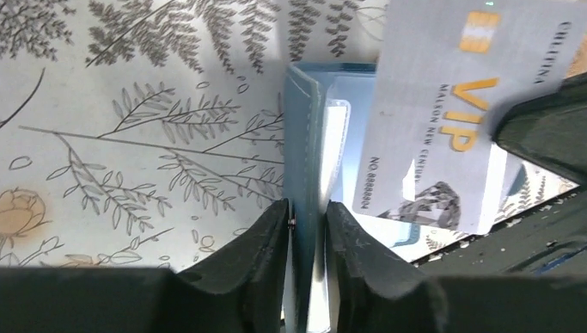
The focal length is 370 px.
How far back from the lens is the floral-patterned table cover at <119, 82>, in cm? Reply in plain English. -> From the lens, the floral-patterned table cover at <119, 82> is about 14.2 cm away.
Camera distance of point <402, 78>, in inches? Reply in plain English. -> Point <402, 78> is at a depth of 4.4 in.
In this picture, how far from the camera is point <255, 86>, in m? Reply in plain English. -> Point <255, 86> is at a depth of 0.162 m.
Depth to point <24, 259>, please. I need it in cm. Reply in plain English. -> The z-distance from the camera to point <24, 259> is 14.9 cm.
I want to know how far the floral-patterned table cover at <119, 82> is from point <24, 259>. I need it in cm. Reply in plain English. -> As the crow flies, the floral-patterned table cover at <119, 82> to point <24, 259> is 7.9 cm.
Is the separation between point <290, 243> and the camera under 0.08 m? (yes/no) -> no
